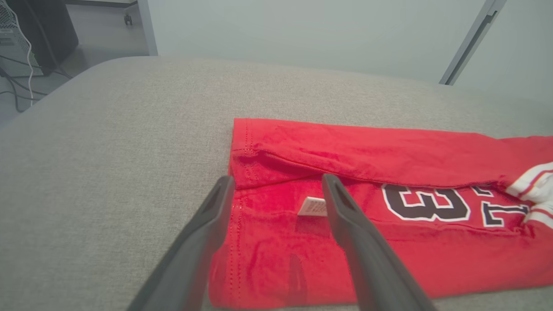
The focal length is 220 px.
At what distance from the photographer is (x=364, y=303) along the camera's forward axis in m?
0.063

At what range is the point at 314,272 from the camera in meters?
0.146

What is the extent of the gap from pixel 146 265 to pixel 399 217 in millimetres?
194

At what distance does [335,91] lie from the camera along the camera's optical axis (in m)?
0.341

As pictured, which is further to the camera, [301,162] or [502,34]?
[502,34]

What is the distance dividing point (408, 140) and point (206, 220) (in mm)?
233

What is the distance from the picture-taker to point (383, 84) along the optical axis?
1.275 feet

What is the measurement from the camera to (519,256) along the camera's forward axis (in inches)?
6.66

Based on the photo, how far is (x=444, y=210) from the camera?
19.4cm

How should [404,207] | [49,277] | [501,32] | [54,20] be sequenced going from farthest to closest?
[54,20], [501,32], [404,207], [49,277]

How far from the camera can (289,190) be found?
191 mm

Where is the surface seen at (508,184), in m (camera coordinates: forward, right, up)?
(0.206, 0.227, -0.029)

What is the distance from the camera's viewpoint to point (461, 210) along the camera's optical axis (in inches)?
7.68

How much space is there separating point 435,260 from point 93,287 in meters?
0.234

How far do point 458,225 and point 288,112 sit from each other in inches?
7.96

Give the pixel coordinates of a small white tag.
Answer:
(312, 205)

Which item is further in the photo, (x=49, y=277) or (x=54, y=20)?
(x=54, y=20)

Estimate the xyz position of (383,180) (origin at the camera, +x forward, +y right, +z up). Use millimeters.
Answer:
(196, 95, -22)
